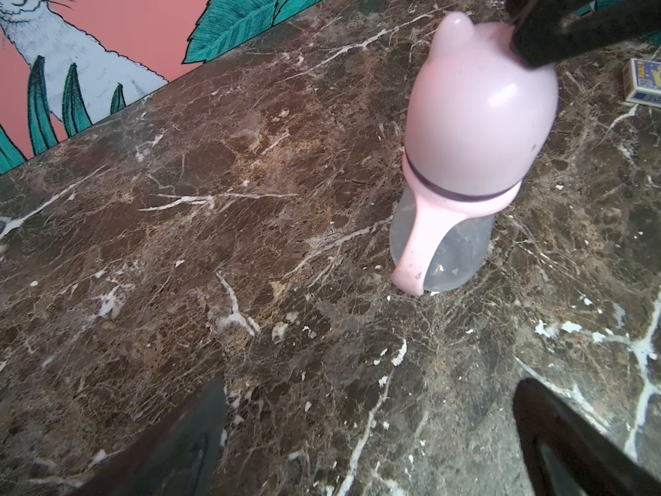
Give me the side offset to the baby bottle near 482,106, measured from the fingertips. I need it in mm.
Maybe 45 mm to the right.

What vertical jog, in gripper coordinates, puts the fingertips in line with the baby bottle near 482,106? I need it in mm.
The gripper should go 74 mm up.

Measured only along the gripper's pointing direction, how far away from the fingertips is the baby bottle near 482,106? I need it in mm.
58 mm forward.

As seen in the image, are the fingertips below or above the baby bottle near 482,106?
The fingertips appear below the baby bottle near 482,106 in the image.

